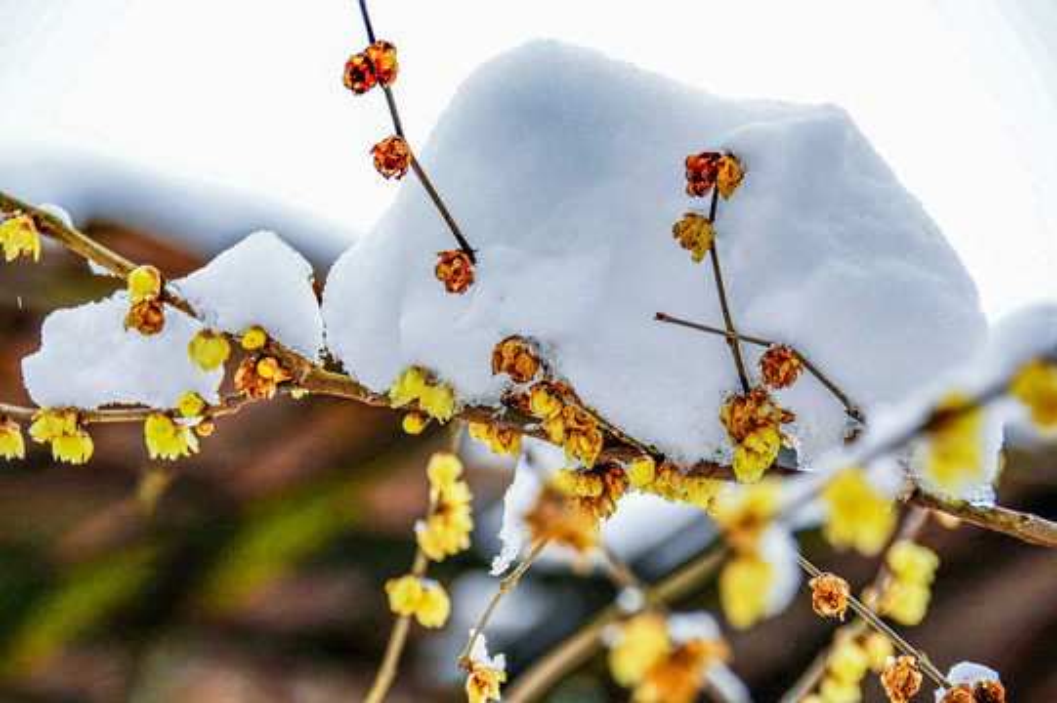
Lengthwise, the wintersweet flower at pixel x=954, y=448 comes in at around 2.6 centimeters.
